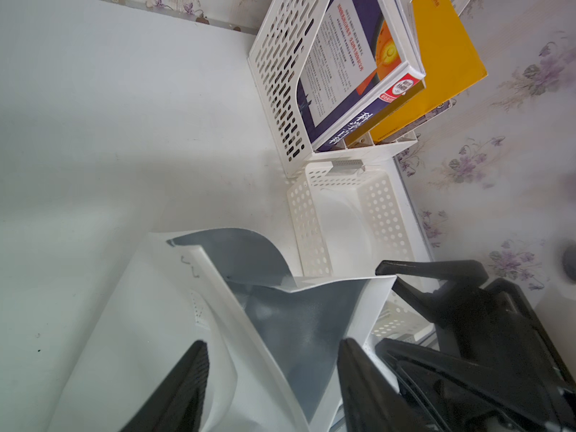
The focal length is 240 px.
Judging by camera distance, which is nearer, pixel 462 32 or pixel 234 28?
pixel 462 32

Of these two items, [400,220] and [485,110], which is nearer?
[400,220]

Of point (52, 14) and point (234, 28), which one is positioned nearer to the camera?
point (52, 14)

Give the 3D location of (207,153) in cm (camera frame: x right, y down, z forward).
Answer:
(-13.8, -10.0, 40.2)

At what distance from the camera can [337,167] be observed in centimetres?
43.5

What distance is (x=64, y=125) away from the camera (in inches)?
12.12

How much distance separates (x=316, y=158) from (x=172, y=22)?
36.0 centimetres

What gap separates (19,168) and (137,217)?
138 millimetres

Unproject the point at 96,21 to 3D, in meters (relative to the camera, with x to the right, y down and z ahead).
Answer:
(-0.305, -0.290, 0.365)

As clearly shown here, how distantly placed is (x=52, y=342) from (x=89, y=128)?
0.254 meters

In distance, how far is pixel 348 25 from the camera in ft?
1.099

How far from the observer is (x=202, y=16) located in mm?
495

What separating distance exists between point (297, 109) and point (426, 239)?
1.790 feet

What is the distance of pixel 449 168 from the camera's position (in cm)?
67.1

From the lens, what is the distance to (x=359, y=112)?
0.345m

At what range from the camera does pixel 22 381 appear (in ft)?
0.773

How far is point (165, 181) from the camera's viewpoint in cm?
35.6

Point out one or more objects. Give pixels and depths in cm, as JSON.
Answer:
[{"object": "low white perforated tray", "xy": [346, 209], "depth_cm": 53.0}]
